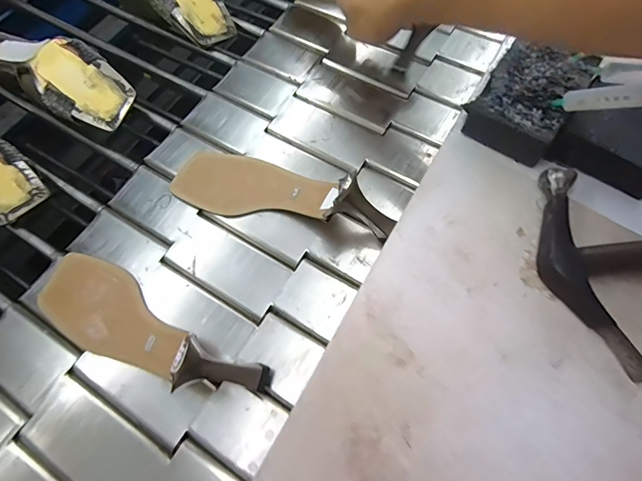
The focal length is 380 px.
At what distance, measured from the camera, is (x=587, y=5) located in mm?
218

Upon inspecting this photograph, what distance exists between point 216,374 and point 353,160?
0.267 metres

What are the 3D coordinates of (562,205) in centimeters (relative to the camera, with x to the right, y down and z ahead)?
(20.0, -2.9, 31.2)

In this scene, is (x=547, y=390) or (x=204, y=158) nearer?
(x=547, y=390)

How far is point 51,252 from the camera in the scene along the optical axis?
40.2cm

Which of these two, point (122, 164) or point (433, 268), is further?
point (122, 164)

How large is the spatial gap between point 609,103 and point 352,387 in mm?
296

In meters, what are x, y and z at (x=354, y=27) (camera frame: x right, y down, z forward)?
(0.035, -0.223, 0.394)

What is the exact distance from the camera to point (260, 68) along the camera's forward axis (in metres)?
0.492

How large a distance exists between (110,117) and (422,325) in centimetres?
40.8

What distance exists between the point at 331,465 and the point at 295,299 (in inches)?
5.79

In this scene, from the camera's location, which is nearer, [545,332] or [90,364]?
[545,332]

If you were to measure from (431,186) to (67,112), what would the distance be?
0.399 metres

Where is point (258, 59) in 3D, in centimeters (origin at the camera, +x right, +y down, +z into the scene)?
(-8.3, -24.3, 50.5)

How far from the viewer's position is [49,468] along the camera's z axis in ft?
1.035

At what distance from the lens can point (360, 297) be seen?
31.0 centimetres

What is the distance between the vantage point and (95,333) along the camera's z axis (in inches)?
13.97

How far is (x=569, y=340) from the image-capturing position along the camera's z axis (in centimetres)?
29.2

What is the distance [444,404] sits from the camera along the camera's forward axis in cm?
27.5

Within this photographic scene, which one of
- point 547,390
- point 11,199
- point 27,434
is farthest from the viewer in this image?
point 11,199

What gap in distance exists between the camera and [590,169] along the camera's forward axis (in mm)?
341

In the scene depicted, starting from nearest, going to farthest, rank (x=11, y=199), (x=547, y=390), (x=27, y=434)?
(x=547, y=390), (x=27, y=434), (x=11, y=199)

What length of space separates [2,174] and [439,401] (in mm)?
479
